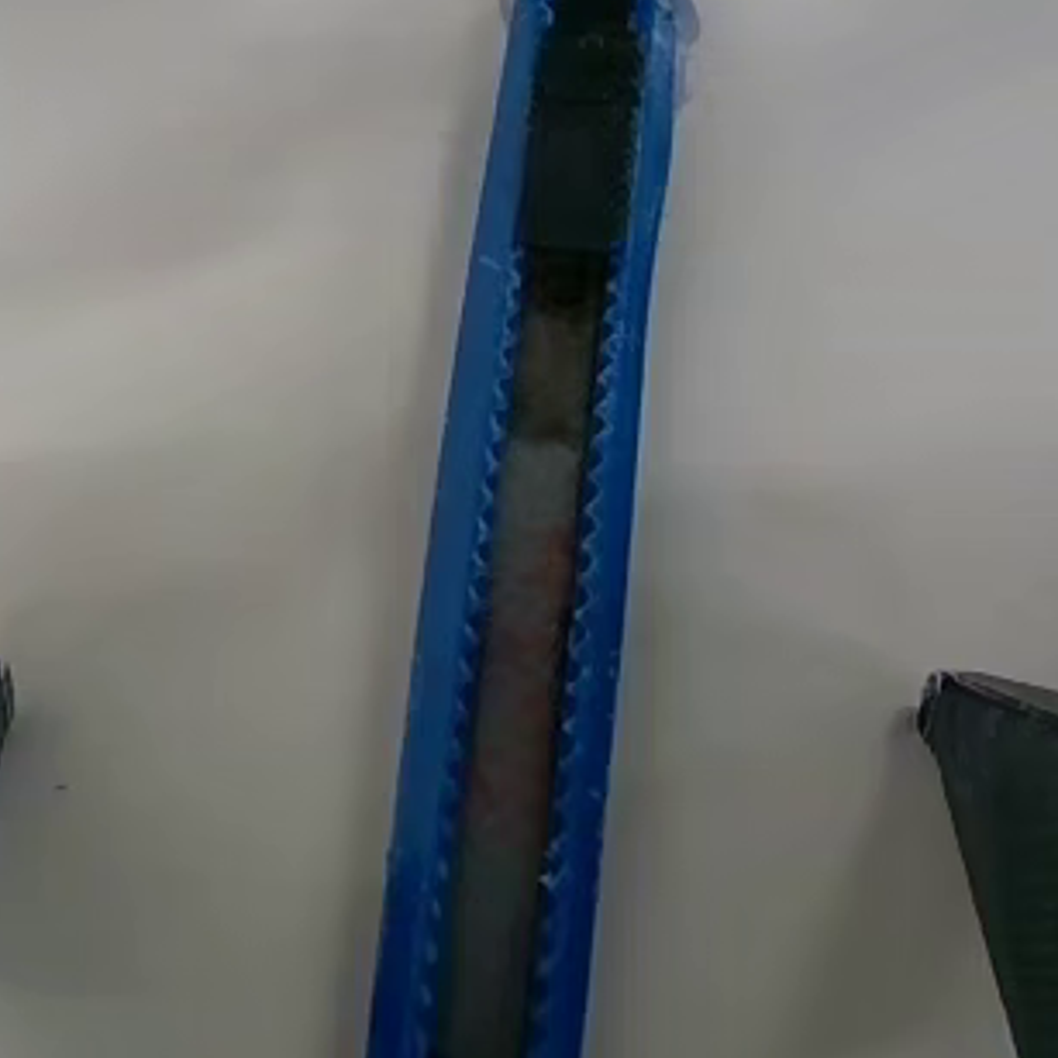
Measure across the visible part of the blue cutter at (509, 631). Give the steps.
True span ≈ 1.4 cm
Opposite edges: (419, 622), (618, 643)
Span in the image = √((618 - 419)² + (643 - 622)²) = 200 px
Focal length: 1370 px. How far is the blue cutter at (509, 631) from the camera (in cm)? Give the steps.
Depth = focal length · true span / span in the image = 1370 · 1.4 / 200 = 9.6 cm
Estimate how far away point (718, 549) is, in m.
0.105
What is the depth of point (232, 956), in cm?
9.8
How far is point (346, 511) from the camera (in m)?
0.106
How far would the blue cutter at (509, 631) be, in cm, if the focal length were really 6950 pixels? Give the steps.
Depth = focal length · true span / span in the image = 6950 · 1.4 / 200 = 48.6 cm
